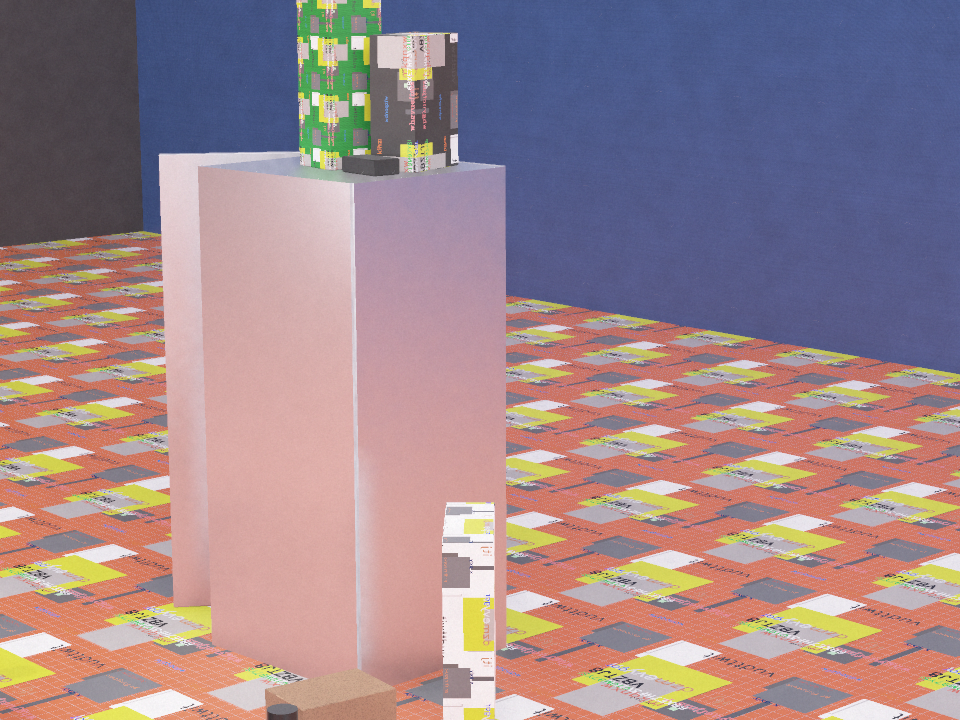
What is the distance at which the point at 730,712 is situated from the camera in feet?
7.903

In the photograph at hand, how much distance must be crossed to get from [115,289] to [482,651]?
3.210 meters

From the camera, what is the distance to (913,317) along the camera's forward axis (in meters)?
4.316

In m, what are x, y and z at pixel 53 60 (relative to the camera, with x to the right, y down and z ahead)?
(-1.208, -0.848, 6.087)

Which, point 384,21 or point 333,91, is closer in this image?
point 333,91

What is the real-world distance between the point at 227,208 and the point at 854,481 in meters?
1.331

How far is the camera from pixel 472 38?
5182 millimetres

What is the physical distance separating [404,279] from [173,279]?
1.351 ft

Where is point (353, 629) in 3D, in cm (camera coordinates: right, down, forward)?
(-14.4, 30.8, 245.4)

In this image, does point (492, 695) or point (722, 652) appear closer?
point (492, 695)

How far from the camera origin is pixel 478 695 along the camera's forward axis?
2287mm

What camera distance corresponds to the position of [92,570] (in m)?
2.960

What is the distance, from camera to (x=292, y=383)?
246.8 cm

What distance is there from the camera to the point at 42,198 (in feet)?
20.098

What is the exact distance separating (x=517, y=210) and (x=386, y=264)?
276.1cm

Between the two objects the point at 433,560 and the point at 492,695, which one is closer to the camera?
the point at 492,695

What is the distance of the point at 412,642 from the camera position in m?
2.513
